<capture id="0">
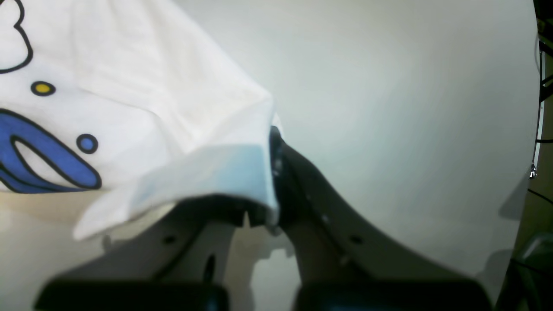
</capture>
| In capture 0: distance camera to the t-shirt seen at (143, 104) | 5.8 inches |
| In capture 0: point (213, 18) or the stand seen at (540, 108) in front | point (213, 18) |
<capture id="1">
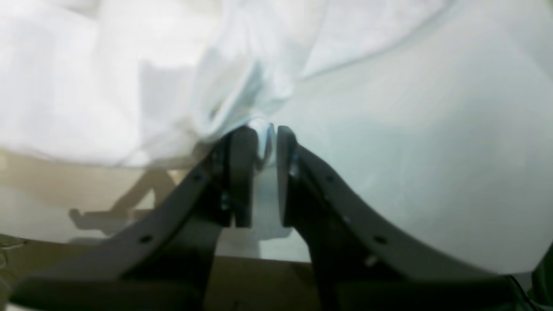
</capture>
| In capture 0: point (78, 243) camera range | 6.0 inches |
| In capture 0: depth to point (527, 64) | 9.7 inches |
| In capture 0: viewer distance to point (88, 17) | 5.2 inches |
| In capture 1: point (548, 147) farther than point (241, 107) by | 2.4 inches |
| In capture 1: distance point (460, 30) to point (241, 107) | 4.7 inches |
